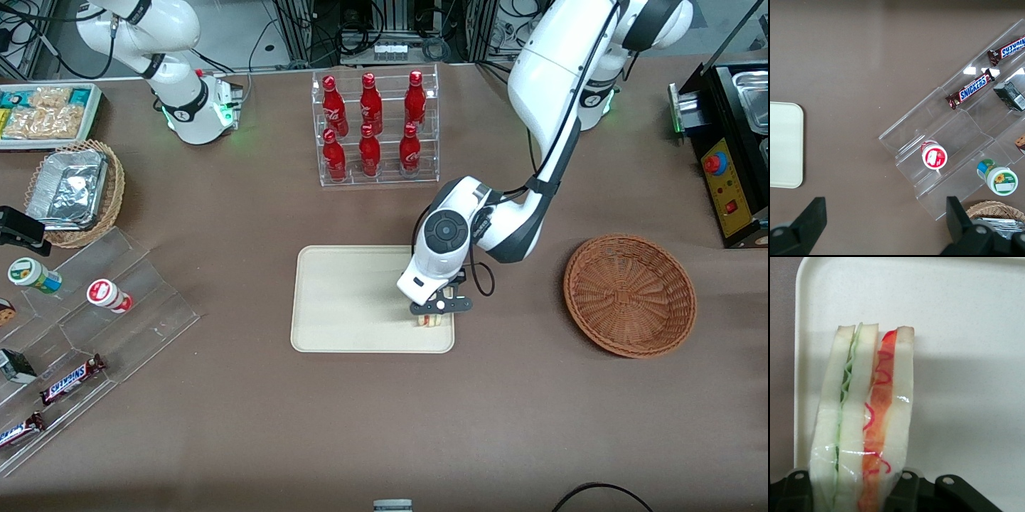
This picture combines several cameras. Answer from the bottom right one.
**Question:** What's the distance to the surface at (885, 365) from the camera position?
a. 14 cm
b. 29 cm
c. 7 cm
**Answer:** a.

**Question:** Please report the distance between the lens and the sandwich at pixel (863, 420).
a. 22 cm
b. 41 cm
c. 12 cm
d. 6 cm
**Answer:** c.

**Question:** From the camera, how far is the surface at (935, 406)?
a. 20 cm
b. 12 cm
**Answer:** a.

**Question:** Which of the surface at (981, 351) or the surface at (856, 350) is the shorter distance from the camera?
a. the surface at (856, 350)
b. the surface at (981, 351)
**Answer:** a.

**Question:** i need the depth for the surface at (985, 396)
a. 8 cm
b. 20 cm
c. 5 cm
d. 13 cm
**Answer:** b.

